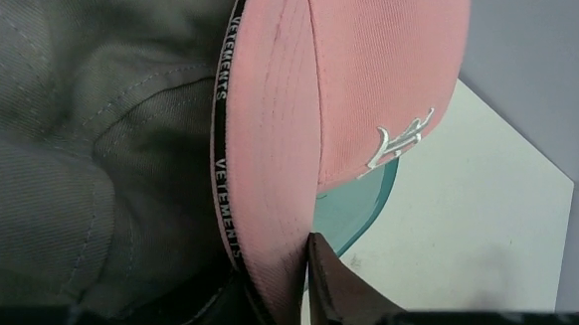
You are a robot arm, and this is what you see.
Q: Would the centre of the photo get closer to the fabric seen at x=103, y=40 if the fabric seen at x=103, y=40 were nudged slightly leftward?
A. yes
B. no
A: B. no
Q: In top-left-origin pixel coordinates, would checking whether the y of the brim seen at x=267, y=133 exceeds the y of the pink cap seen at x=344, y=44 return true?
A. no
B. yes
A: B. yes
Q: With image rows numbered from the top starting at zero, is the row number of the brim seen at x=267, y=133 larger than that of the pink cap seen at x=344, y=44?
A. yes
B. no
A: A. yes
